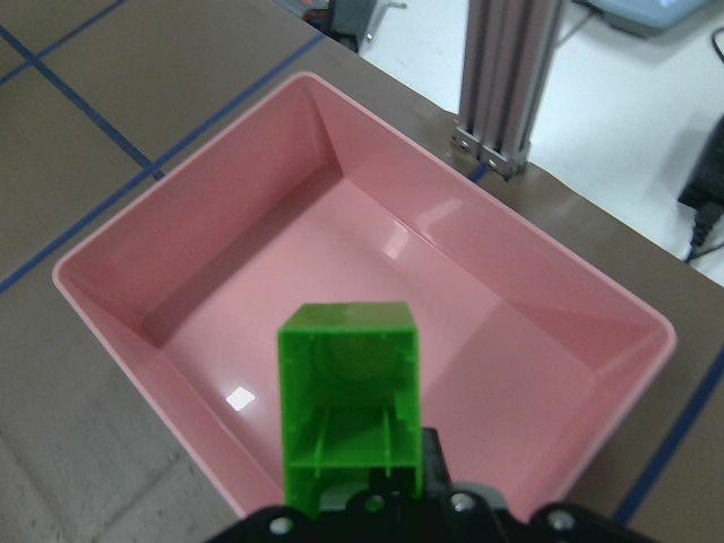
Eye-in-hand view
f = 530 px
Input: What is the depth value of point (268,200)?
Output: 46.8 centimeters.
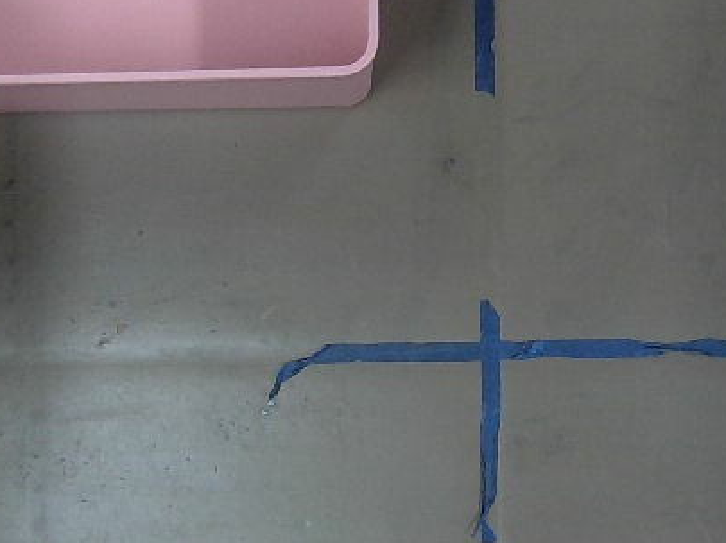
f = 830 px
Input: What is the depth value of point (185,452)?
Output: 44.7 centimeters.
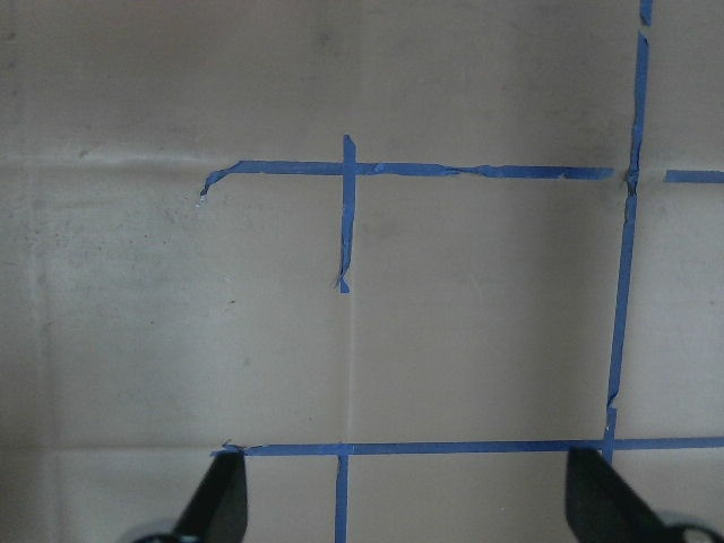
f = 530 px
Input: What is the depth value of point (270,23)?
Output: 40.2 centimeters.
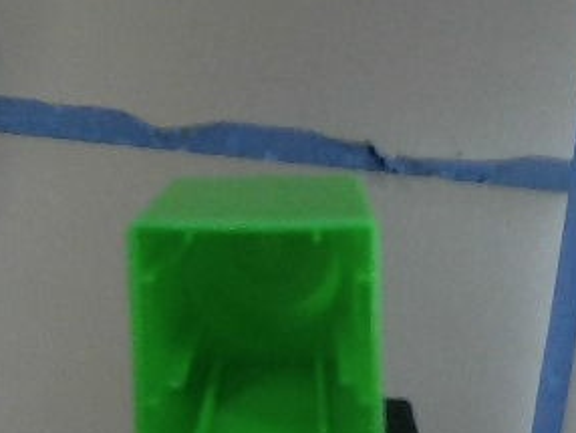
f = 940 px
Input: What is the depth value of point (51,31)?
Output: 25.6 centimeters.
